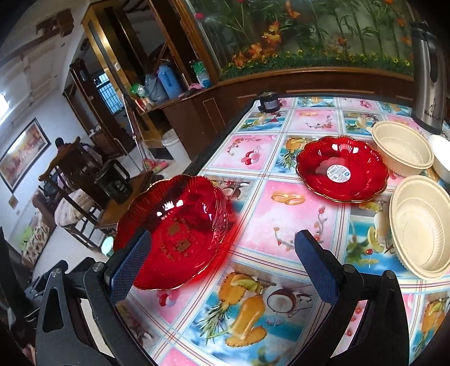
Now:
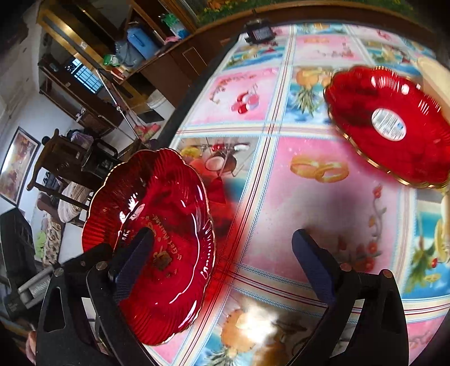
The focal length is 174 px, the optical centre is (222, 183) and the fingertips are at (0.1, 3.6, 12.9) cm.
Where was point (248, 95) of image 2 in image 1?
[253, 153]
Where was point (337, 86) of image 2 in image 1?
[308, 150]
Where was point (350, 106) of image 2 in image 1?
[314, 163]
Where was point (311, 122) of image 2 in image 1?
[287, 173]
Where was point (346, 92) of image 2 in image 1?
[314, 155]
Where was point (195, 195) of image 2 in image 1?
[216, 205]
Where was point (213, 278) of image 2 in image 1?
[219, 254]
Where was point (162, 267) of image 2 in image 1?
[182, 249]
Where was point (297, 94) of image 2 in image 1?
[283, 155]
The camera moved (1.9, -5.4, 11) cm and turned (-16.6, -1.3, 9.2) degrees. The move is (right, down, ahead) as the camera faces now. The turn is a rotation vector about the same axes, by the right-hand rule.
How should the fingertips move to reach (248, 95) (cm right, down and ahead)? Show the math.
In image 1: (253, 153)
Lens distortion: too large to triangulate
Depth ~ 21.5 cm
Right of the camera ~ 3.6 cm
Down from the camera ~ -12.2 cm
From the fingertips = (right, down, depth) - fingertips = (3.6, -12.2, 21.5) - (0.1, 3.6, 12.9) = (3.5, -15.8, 8.6) cm
Is that point where the fingertips would close? no
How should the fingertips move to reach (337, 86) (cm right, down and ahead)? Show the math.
In image 1: (308, 150)
Lens distortion: too large to triangulate
Depth ~ 13.0 cm
Right of the camera ~ 12.1 cm
Down from the camera ~ -10.2 cm
From the fingertips = (right, down, depth) - fingertips = (12.1, -10.2, 13.0) - (0.1, 3.6, 12.9) = (12.0, -13.8, 0.1) cm
Is that point where the fingertips would close? no
